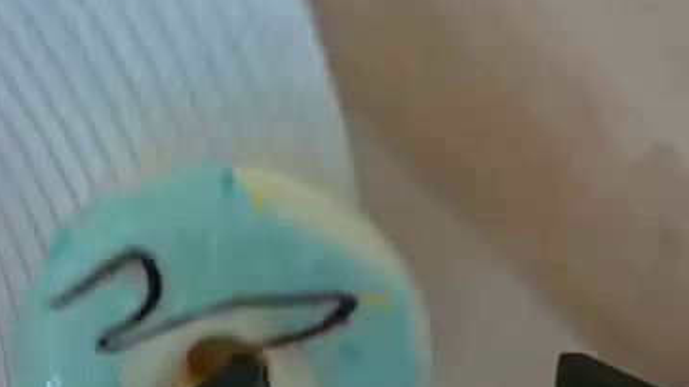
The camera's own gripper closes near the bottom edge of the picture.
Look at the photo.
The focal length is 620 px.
Question: do i go right to grab the tiny blue donut at (221, 264)?
Answer: No

Question: quick one: wrist camera frame, up or down for the fingers to point at the tiny blue donut at (221, 264)
Answer: Up

